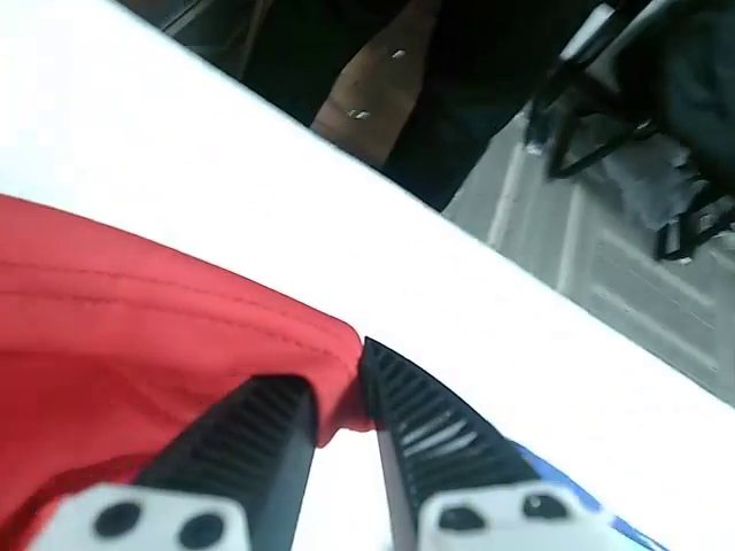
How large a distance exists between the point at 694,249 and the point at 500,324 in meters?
1.43

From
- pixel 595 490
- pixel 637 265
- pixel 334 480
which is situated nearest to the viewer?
pixel 334 480

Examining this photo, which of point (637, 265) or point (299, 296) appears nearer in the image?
point (299, 296)

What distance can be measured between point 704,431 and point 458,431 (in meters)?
0.33

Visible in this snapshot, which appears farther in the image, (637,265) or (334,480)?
(637,265)

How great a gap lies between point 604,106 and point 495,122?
90.4cm

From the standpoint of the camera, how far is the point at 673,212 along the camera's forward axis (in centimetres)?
154.9

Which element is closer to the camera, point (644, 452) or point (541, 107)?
point (644, 452)

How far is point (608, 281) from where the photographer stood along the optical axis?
4.513 ft

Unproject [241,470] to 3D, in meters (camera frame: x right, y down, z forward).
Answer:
(-0.023, 0.033, 0.087)

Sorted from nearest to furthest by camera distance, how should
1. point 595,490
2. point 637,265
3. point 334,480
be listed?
point 334,480
point 595,490
point 637,265

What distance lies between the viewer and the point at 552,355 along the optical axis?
0.32m

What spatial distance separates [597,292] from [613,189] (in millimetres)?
410

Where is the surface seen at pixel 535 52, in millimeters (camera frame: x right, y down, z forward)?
(177, -255, 593)

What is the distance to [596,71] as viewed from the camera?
1400 millimetres

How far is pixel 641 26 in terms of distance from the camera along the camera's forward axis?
4.108 feet

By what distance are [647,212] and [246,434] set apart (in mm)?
1705

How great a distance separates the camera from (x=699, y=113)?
1204mm

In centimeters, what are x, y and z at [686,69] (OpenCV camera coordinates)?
(68.7, -46.5, 116.6)

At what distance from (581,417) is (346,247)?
0.569ft

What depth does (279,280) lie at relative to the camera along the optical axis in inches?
10.64

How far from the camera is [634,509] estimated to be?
0.30 metres

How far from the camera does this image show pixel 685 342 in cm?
139.5
